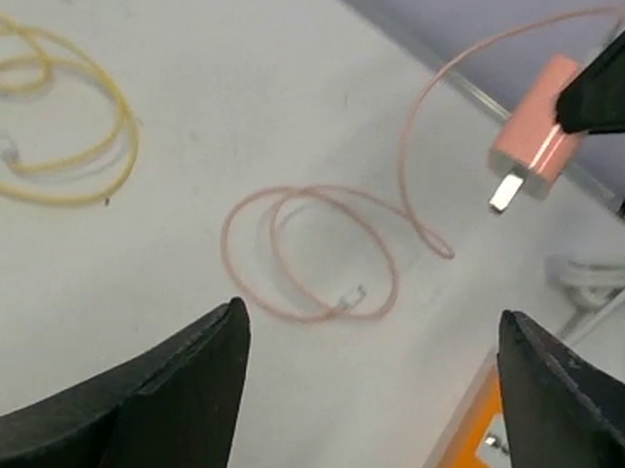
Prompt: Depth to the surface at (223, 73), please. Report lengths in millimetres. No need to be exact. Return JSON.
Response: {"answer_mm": 533}

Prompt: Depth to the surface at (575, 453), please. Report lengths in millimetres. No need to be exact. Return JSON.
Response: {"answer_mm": 81}

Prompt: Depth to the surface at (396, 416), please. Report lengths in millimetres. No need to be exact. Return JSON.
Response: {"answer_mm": 389}

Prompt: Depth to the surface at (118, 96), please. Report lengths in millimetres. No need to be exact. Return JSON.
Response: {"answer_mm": 473}

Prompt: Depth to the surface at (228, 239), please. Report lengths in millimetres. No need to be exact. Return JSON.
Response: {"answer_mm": 430}

